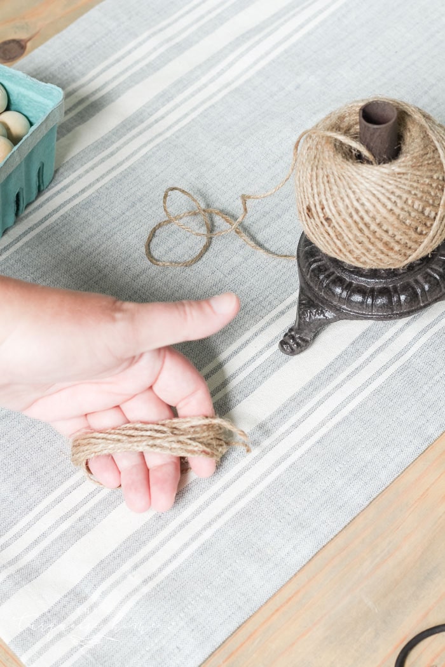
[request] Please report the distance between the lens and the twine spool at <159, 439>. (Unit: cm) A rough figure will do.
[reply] 65 cm from the camera.
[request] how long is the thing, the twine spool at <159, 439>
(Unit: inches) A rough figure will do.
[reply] I'd say 4 in.
